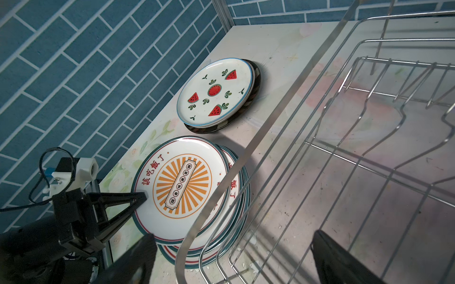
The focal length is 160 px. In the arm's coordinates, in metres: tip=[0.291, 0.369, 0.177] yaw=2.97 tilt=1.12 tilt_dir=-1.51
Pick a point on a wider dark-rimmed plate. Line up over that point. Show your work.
Wider dark-rimmed plate: pixel (214, 128)
Spot straight below the gripper: (284, 254)
Error right in the picture ≈ -0.102 m
Error up in the picture ≈ 0.227 m
Picture right, in the arm's axes = (cos(yaw), sin(yaw)) = (cos(2.97), sin(2.97)) = (-0.985, 0.171)
Picture up, in the arm's axes = (-sin(yaw), cos(yaw)) = (-0.171, -0.985)
Move = error right × picture right + error up × picture up = -0.102 × (-0.985, 0.171) + 0.227 × (-0.171, -0.985) = (0.062, -0.241) m
Target = tip + move = (0.291, 0.369) + (0.062, -0.241) = (0.353, 0.128) m
Distance to move = √(0.062² + (-0.241)²) = 0.249 m
Lined up before the move (within 0.02 m)? 0.249 ≥ 0.02, so no
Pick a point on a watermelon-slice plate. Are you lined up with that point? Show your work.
Watermelon-slice plate: pixel (195, 98)
Spot straight below the gripper: (284, 254)
Error right in the picture ≈ -0.160 m
Error up in the picture ≈ 0.341 m
Picture right, in the arm's axes = (cos(yaw), sin(yaw)) = (cos(2.97), sin(2.97)) = (-0.985, 0.171)
Picture up, in the arm's axes = (-sin(yaw), cos(yaw)) = (-0.171, -0.985)
Move = error right × picture right + error up × picture up = -0.160 × (-0.985, 0.171) + 0.341 × (-0.171, -0.985) = (0.099, -0.363) m
Target = tip + move = (0.291, 0.369) + (0.099, -0.363) = (0.390, 0.006) m
Distance to move = √(0.099² + (-0.363)²) = 0.376 m
Lined up (within 0.02 m)? 0.376 ≥ 0.02, so no
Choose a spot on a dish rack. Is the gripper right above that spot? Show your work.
Dish rack: pixel (361, 179)
Spot straight below the gripper: (284, 254)
Error right in the picture ≈ 0.119 m
Error up in the picture ≈ 0.076 m
Picture right, in the arm's axes = (cos(yaw), sin(yaw)) = (cos(2.97), sin(2.97)) = (-0.985, 0.171)
Picture up, in the arm's axes = (-sin(yaw), cos(yaw)) = (-0.171, -0.985)
Move = error right × picture right + error up × picture up = 0.119 × (-0.985, 0.171) + 0.076 × (-0.171, -0.985) = (-0.130, -0.055) m
Target = tip + move = (0.291, 0.369) + (-0.130, -0.055) = (0.161, 0.314) m
Distance to move = √((-0.130)² + (-0.055)²) = 0.141 m
Lined up (within 0.02 m)? 0.141 ≥ 0.02, so no
